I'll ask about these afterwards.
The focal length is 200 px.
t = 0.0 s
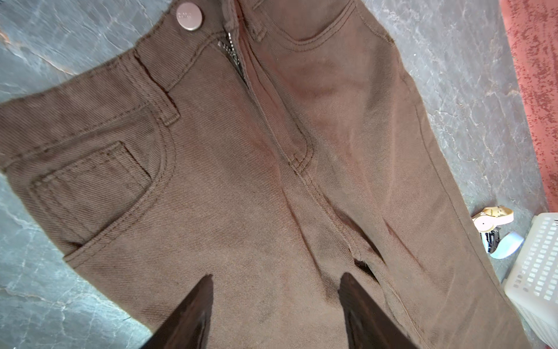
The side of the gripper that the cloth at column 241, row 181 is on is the left.
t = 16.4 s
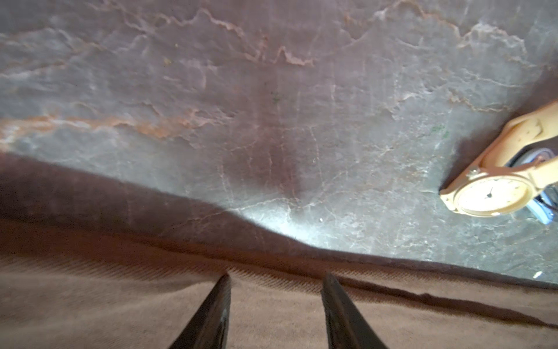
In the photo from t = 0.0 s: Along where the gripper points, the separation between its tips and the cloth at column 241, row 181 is four inches.
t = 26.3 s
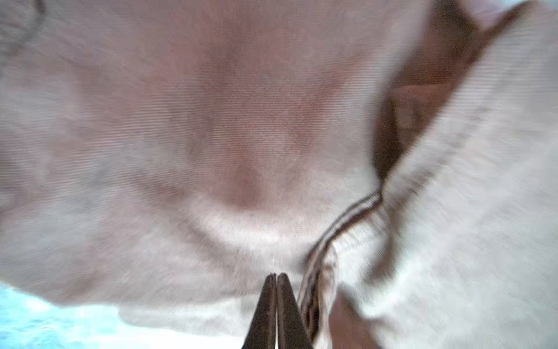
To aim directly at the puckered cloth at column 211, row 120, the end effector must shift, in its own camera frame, up.
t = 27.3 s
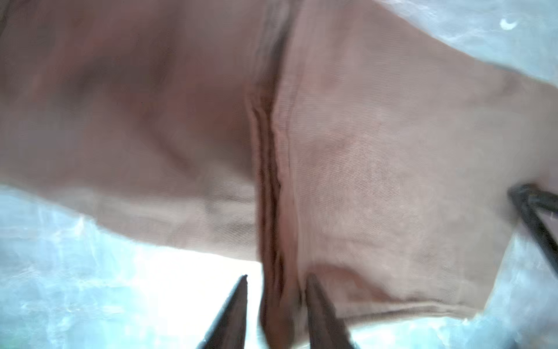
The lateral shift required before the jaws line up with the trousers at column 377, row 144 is four inches right.
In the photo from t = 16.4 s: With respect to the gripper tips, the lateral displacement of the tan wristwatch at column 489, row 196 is five inches right.
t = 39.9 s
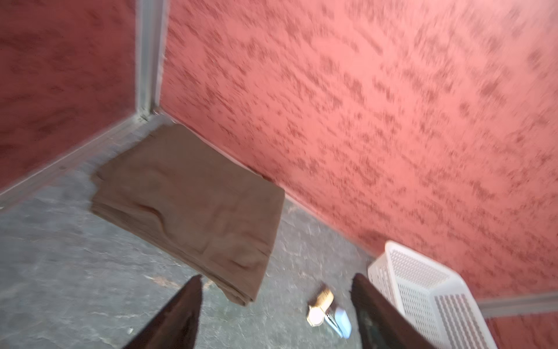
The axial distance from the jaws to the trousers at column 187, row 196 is ten inches.
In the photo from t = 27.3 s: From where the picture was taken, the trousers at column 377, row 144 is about seven inches away.
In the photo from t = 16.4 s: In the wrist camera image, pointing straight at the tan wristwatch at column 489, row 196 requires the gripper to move up.
